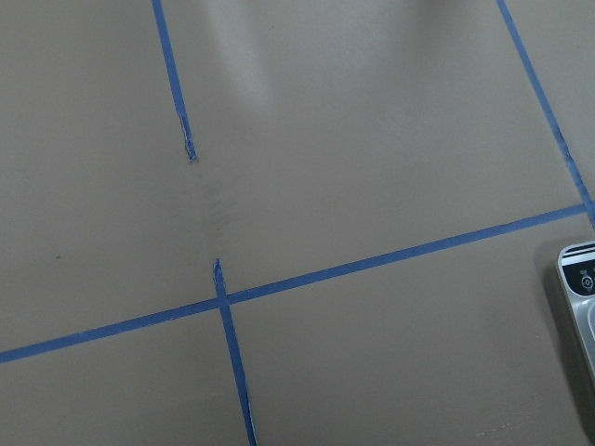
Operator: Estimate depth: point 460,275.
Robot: That's 44.1 centimeters.
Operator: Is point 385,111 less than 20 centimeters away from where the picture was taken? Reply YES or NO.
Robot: NO
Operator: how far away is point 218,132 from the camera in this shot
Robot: It's roughly 46.0 centimeters from the lens.
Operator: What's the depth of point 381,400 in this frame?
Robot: It's 40.9 centimeters away.
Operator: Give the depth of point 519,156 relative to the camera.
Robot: 47.5 centimeters.
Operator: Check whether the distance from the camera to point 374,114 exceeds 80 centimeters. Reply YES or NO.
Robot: NO
